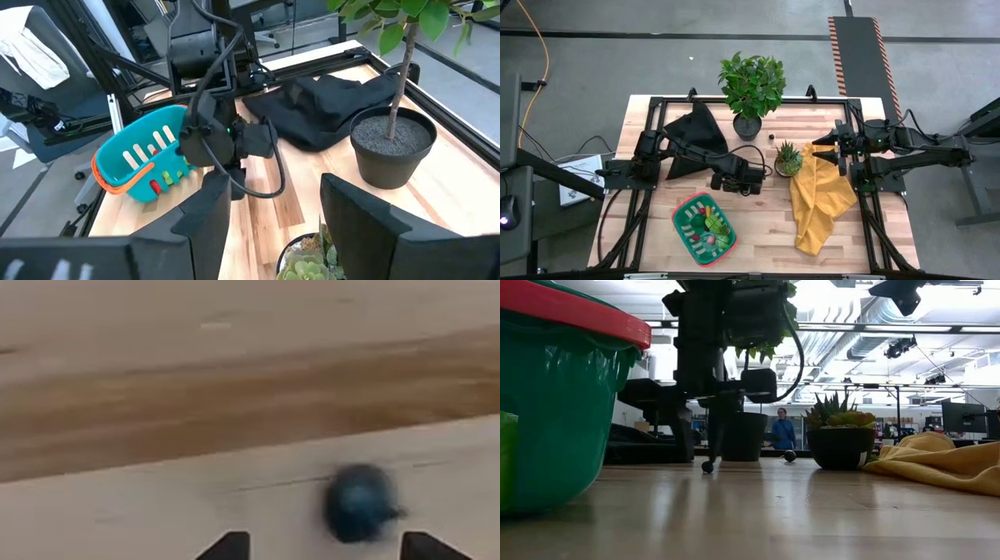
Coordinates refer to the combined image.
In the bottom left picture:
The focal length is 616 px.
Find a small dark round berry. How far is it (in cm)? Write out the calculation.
Location: (362, 502)
Edges: (322, 518), (392, 489)
Apparent size = sqrt((392 - 322)^2 + (518 - 489)^2) = 76 px
Actual size: about 1.5 cm
Depth = focal length * actual size / apparent size = 616 * 1.5 / 76 = 12.2 cm
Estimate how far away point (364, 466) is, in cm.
11.6
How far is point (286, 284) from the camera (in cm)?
10.1
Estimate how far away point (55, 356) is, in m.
0.103
